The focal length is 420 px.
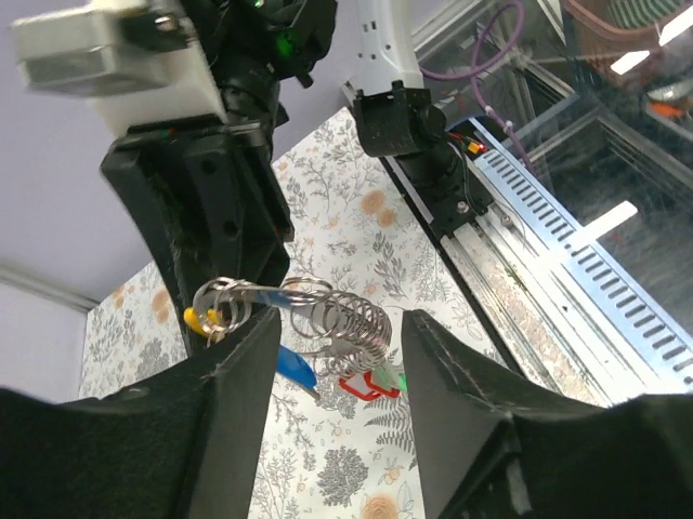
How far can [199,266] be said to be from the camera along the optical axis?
22.6 centimetres

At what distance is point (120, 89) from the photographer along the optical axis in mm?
176

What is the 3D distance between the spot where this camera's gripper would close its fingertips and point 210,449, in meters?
0.080

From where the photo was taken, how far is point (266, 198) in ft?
0.795

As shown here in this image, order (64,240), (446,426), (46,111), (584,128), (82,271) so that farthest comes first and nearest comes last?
(82,271)
(64,240)
(46,111)
(584,128)
(446,426)

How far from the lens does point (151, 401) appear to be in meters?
0.067

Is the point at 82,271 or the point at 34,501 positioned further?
the point at 82,271

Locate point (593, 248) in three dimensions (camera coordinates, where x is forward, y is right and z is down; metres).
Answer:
(0.413, 0.242, -0.017)

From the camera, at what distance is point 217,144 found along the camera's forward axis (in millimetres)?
189

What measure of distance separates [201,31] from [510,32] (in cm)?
55.4

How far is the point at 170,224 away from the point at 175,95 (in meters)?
0.062

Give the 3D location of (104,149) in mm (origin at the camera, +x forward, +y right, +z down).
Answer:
(715, -419, -199)

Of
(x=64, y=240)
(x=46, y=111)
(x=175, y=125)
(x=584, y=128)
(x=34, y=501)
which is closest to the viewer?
(x=34, y=501)

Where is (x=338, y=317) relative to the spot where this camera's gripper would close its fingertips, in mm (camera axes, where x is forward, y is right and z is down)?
(46, -1, 5)

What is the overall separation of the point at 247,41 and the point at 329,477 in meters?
0.420

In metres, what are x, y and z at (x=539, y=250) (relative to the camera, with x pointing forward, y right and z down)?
(0.441, 0.201, -0.016)

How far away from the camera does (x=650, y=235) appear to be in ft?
1.284

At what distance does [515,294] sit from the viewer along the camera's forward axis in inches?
17.12

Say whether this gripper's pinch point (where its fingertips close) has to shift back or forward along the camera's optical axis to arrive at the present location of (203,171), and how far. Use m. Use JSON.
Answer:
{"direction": "forward", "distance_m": 0.044}

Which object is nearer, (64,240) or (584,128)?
(584,128)

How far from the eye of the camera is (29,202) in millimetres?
741

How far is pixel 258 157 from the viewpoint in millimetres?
217

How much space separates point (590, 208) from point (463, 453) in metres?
0.437

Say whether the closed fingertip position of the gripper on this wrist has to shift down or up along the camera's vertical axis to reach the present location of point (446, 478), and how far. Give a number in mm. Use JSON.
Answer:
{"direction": "down", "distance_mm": 25}

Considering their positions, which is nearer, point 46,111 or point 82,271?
point 46,111

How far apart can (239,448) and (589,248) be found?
42.0 cm

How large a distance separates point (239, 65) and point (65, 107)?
55.2cm
